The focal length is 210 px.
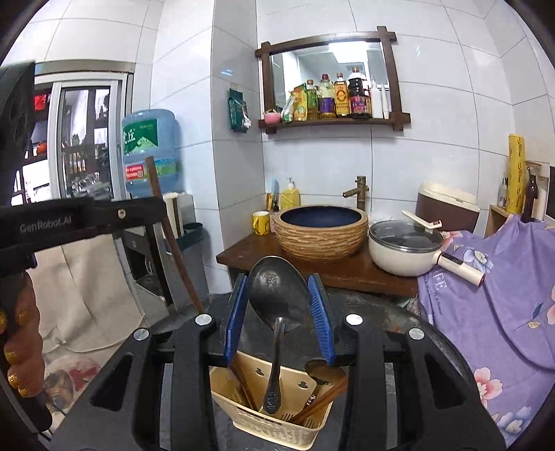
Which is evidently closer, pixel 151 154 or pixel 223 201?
pixel 151 154

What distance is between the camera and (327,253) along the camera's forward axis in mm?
726

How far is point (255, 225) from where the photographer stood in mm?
1092

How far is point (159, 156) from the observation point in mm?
773

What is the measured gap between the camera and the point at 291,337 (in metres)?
0.44

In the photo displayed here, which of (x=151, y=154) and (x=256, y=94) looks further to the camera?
(x=256, y=94)

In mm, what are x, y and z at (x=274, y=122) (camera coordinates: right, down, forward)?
(-15, -509, 994)

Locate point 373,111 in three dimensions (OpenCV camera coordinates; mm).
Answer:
(425, -498, 784)

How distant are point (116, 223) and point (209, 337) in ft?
0.23

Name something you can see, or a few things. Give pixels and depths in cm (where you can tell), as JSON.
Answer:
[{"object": "round dark glass table", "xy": [415, 319]}, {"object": "dark metal spoon", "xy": [278, 298], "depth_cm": 12.9}, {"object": "cream utensil holder", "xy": [271, 427]}]

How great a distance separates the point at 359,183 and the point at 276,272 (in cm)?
87.7

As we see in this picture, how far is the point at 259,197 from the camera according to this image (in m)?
1.19

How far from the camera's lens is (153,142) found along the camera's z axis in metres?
0.73

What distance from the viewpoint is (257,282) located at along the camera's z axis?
0.446 ft

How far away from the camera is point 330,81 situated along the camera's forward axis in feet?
2.74

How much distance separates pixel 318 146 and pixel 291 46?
0.60 metres

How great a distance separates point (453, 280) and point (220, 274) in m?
1.00

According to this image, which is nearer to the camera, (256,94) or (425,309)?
(425,309)
